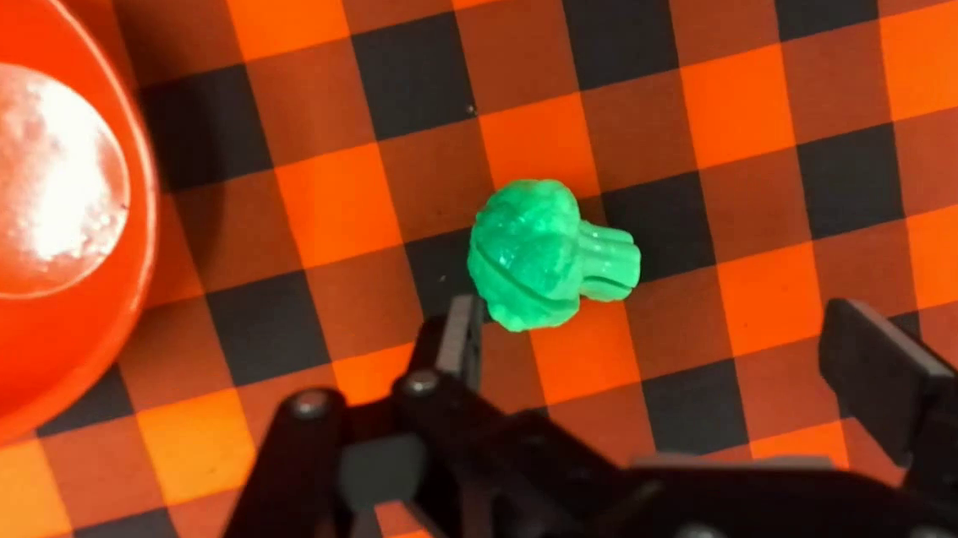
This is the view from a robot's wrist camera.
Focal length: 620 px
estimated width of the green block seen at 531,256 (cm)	5.0
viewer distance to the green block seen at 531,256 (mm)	207
